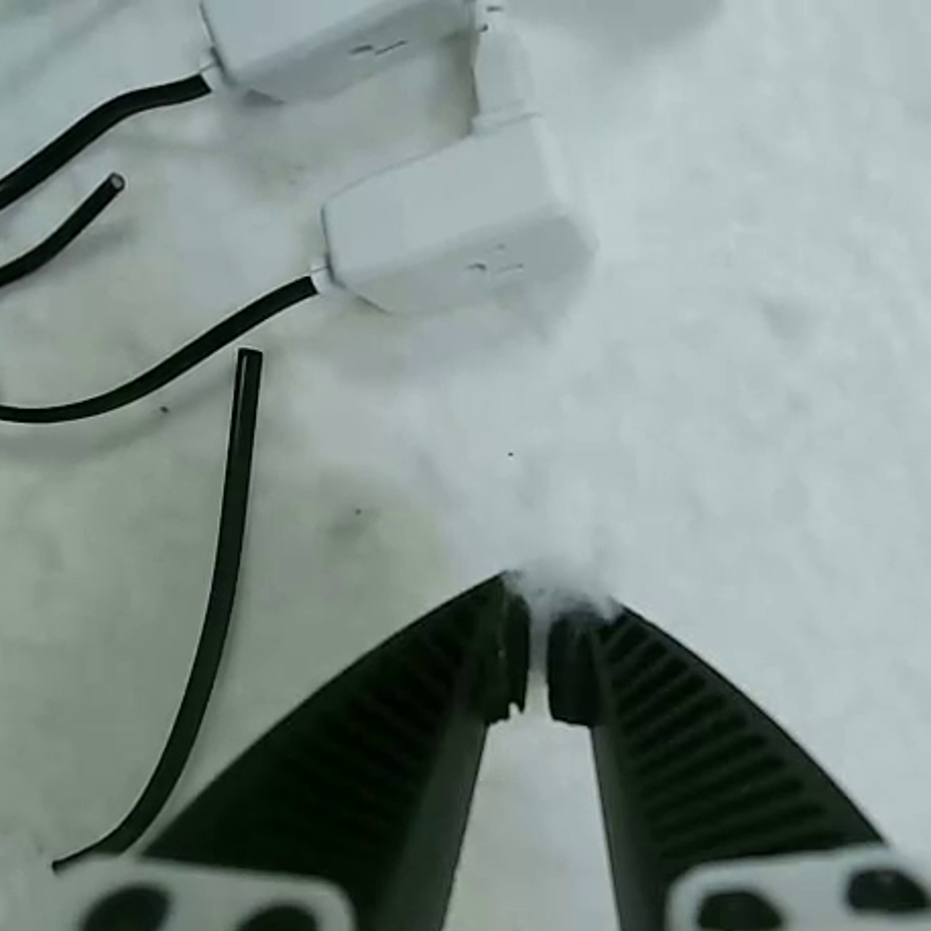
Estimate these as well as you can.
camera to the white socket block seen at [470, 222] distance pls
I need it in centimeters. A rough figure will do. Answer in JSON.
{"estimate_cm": 17}
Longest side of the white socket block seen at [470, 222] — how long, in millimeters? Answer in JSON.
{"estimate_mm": 49}
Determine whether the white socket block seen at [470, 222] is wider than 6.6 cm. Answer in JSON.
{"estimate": false}
